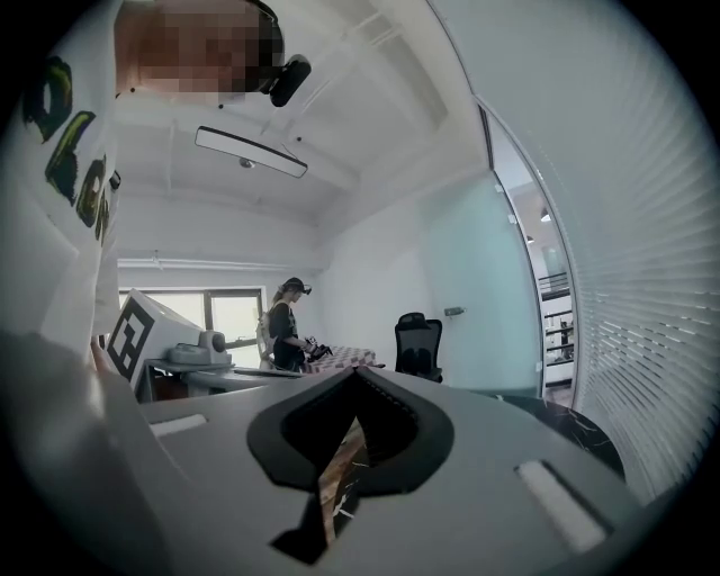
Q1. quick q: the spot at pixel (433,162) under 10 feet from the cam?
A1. yes

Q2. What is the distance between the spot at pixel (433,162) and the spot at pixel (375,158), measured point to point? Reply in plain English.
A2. roughly 3.4 feet

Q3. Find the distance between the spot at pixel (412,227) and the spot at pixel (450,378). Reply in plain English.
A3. That's roughly 6.1 feet.

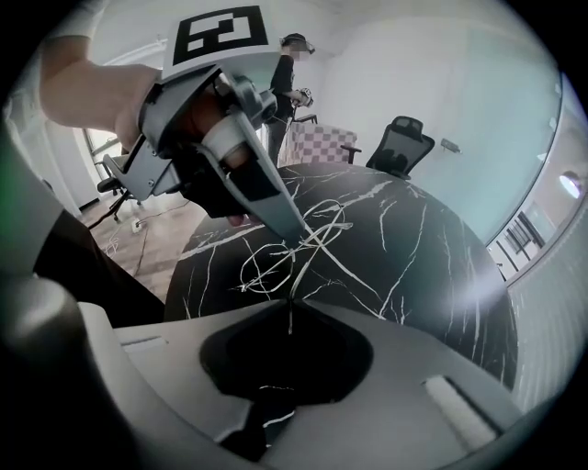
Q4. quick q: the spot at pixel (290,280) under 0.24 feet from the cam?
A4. no

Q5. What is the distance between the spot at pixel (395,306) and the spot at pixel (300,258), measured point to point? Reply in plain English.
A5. roughly 0.4 feet

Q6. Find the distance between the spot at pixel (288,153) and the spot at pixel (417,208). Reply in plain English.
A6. That's roughly 4.7 feet.

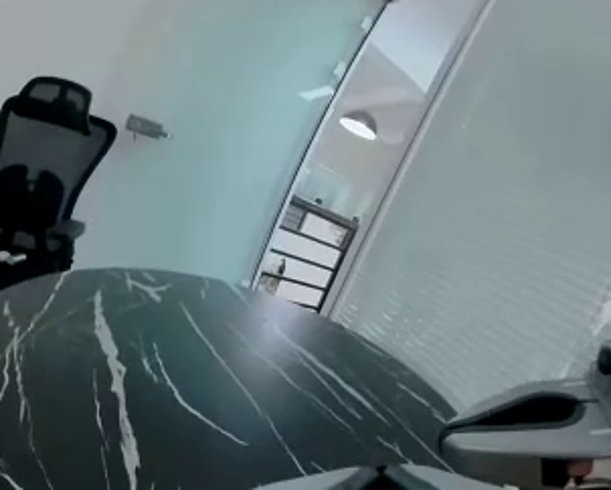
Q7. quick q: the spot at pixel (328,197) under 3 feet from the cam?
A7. no

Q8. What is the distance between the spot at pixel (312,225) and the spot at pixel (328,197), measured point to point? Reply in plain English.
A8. roughly 0.8 feet

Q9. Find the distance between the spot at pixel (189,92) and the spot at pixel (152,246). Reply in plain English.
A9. That's roughly 2.6 feet.

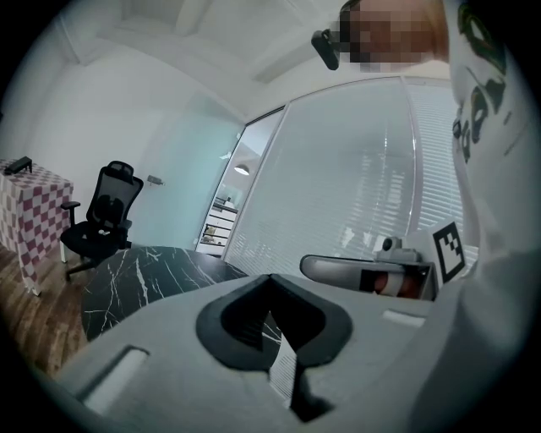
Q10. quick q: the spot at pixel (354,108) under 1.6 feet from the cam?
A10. no

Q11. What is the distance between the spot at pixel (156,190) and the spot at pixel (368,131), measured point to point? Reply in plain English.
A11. roughly 7.1 feet

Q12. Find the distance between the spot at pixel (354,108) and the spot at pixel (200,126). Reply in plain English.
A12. That's roughly 6.0 feet.

